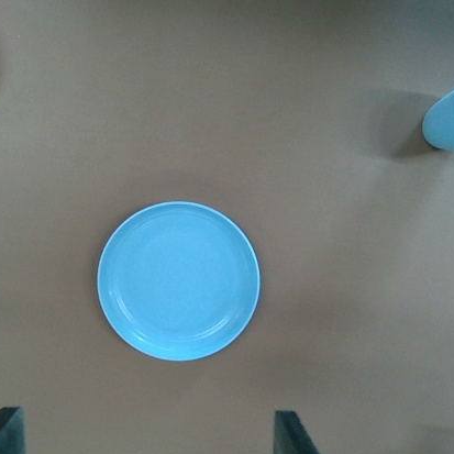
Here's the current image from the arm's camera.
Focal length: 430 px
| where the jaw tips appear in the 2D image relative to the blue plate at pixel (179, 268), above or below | below |
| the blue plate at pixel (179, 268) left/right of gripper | right |
